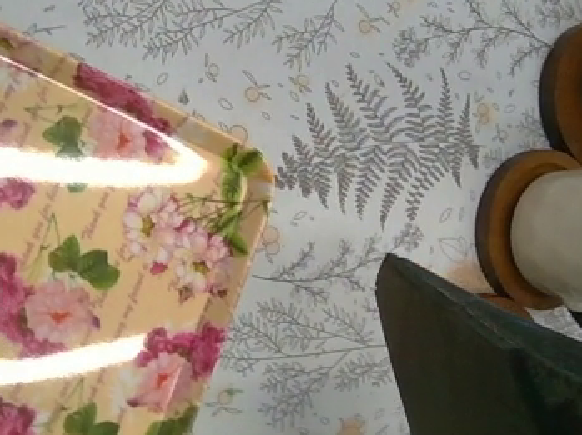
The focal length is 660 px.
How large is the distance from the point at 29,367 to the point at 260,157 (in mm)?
158

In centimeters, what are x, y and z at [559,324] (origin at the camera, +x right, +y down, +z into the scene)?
(18.9, 7.5, 50.0)

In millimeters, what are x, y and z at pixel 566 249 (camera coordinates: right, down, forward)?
(162, 18, 418)

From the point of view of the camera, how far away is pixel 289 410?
1.269ft

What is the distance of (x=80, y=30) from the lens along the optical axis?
31.2 cm

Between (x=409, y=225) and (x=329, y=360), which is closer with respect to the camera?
(x=329, y=360)

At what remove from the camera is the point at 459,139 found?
44.3cm

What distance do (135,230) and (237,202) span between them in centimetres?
6.0

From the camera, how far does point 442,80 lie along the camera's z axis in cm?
43.3

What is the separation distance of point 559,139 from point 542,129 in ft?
0.04

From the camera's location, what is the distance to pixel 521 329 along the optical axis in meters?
0.11

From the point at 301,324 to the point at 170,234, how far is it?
99 mm

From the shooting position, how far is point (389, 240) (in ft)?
1.37

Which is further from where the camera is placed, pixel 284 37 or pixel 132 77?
pixel 284 37

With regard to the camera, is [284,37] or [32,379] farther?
[284,37]

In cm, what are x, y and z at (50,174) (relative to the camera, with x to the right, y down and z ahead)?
(-11.6, -2.1, 30.4)

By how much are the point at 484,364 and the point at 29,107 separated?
258mm

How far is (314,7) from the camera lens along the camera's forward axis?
38.2 cm

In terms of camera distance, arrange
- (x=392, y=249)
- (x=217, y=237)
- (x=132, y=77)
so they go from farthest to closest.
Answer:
(x=392, y=249)
(x=217, y=237)
(x=132, y=77)

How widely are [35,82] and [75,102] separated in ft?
0.07

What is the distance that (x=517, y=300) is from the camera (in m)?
0.46

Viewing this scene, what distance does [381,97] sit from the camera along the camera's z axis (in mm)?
409

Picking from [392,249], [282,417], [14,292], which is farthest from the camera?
[392,249]
